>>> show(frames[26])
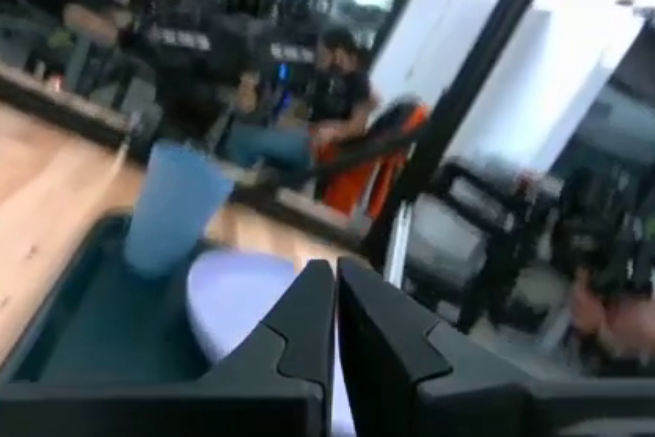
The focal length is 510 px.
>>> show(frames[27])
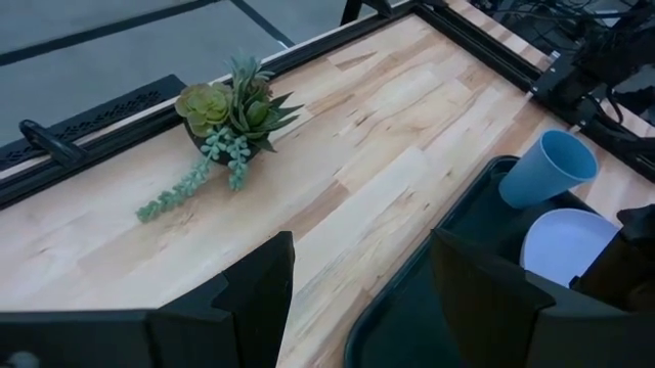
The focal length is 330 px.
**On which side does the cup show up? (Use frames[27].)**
Right.

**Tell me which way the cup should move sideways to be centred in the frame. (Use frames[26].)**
Right.

